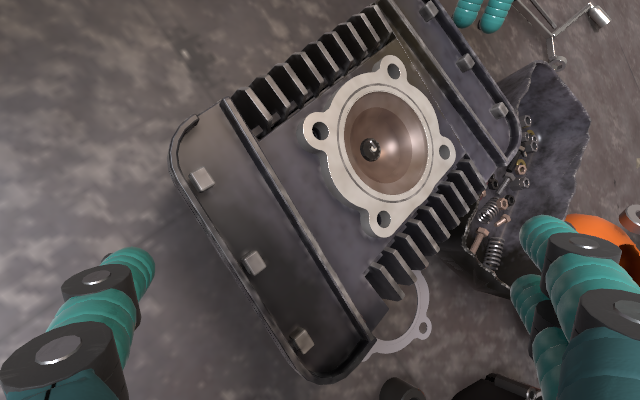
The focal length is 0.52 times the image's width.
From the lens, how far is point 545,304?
0.346ft

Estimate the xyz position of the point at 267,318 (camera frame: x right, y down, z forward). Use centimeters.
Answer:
(-2.2, 5.0, 14.5)

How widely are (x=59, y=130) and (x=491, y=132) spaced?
0.875 feet

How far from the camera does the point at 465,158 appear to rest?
0.228 metres

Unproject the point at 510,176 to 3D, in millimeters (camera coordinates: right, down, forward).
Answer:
(191, -24, 342)

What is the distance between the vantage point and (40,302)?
6.85 inches

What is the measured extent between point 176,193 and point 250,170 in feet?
0.256

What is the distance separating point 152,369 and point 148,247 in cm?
6.9

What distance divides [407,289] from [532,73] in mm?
248

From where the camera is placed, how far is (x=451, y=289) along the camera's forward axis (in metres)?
0.308

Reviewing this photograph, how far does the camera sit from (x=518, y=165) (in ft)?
1.176

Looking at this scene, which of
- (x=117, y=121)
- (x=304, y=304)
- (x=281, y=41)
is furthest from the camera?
(x=281, y=41)

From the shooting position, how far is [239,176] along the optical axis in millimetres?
153

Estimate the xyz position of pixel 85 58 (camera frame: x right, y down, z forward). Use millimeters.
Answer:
(-133, -80, 194)

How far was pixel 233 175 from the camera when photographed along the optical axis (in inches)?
5.97

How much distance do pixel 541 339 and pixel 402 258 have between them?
9.0cm

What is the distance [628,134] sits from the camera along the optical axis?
0.505 m

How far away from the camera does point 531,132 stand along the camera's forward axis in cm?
38.0

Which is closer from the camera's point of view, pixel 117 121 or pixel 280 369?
pixel 117 121

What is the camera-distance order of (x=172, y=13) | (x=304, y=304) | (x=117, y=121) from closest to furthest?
(x=304, y=304) < (x=117, y=121) < (x=172, y=13)

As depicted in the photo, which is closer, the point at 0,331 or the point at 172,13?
the point at 0,331

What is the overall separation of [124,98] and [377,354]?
0.248 m
